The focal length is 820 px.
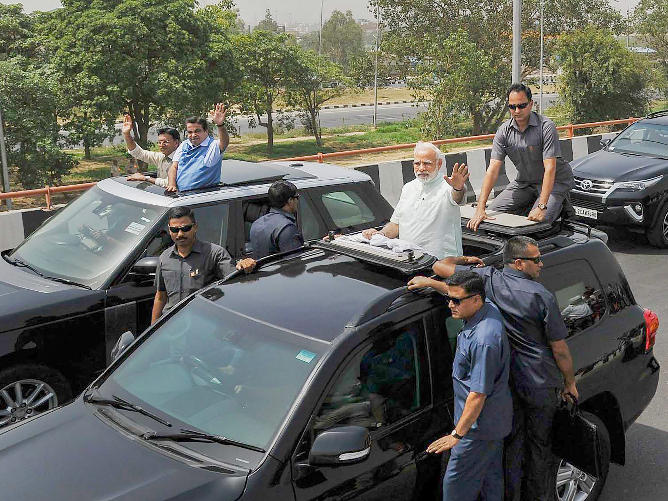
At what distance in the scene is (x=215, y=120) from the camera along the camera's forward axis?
7169mm

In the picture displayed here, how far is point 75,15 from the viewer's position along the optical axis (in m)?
21.2

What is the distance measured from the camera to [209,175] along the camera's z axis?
6766mm

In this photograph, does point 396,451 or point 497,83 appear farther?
point 497,83

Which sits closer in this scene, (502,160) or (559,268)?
(559,268)

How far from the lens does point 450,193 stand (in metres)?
5.26

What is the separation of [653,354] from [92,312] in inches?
184

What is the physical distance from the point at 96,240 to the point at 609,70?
23.6 m

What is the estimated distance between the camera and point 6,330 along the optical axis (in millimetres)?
5369

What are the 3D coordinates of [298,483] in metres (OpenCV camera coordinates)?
(-0.15, 0.99, 3.49)

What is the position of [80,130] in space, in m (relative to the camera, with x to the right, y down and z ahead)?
(-6.35, -3.02, 20.60)

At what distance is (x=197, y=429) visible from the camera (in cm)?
380

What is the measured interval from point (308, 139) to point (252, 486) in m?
29.4

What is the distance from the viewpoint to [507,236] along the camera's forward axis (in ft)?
17.7

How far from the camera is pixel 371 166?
1244 centimetres

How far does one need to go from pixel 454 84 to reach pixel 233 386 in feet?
72.1

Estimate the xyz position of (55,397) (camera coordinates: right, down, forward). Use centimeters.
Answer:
(-191, 101, 563)

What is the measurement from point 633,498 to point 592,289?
142 centimetres

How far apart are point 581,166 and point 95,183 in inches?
279

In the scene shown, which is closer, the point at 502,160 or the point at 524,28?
the point at 502,160

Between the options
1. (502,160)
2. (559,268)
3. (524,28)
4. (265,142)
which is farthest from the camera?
(524,28)

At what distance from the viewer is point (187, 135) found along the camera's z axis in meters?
7.25

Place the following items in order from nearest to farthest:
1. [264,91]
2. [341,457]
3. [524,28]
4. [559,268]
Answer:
[341,457] → [559,268] → [264,91] → [524,28]
